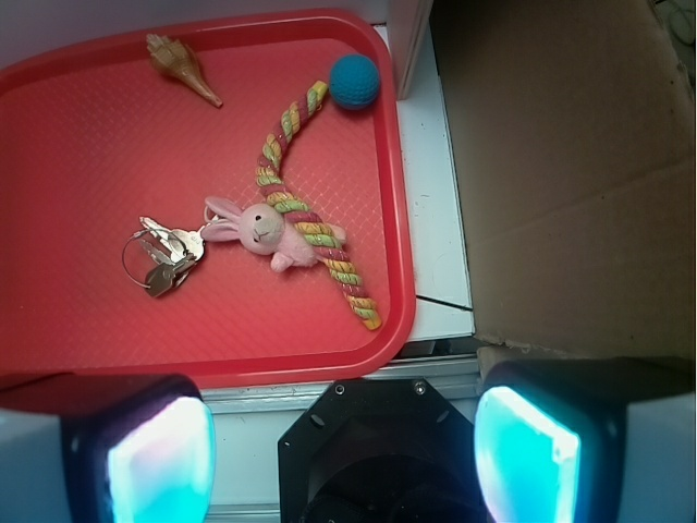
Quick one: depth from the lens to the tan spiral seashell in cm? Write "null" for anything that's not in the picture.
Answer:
29.9
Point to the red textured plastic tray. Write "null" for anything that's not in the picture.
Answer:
(86, 162)
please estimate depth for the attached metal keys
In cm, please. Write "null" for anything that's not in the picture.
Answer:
29.4
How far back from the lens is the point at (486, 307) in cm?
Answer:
26.7
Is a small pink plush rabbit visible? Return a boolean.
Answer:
true
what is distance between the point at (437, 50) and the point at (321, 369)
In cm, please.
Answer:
29.1
